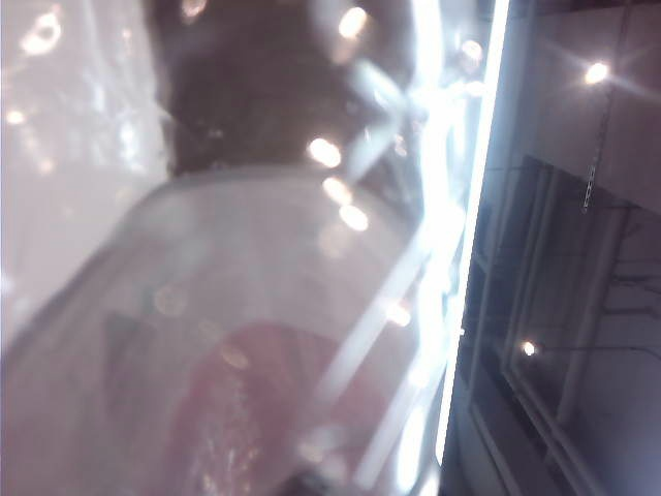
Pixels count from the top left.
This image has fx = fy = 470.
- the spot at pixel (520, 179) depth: 11 feet
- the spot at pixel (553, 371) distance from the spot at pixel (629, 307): 3 feet
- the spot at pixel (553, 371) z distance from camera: 11 feet
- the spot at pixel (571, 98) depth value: 9 feet
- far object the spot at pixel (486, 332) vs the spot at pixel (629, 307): the spot at pixel (486, 332)
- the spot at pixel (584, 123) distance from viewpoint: 9 feet
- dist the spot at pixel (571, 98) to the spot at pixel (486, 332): 6 feet
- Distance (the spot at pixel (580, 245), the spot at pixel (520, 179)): 2 feet
